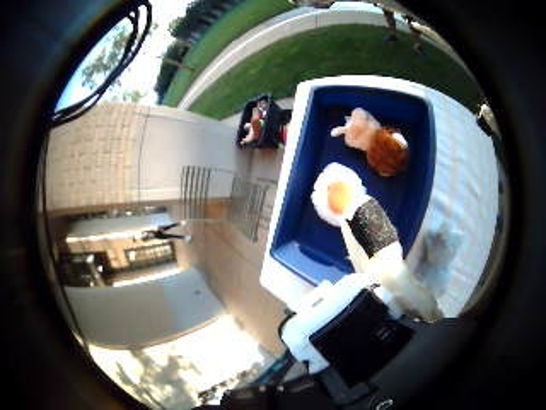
1. Estimate the distance that separates the surface at (173, 173) and the surface at (195, 130).
My estimate is 43.6 cm.
2. What's the distance to the surface at (246, 272) from the camera position?
The surface at (246, 272) sits about 177.5 cm away.
3. The surface at (338, 260) from the surface at (330, 173), distance?
Around 20.4 cm.
4. Give me the depth of the surface at (195, 130).
The camera is 97.8 cm from the surface at (195, 130).
5. How much distance separates the camera from the surface at (173, 173)?
Somewhere near 93.8 cm.
6. Along the viewing direction, how far away is the surface at (307, 159)?
It's 25.8 cm away.
7. Find the real distance, not the image one, between the surface at (246, 272) and the surface at (231, 135).
They're about 184.2 cm apart.
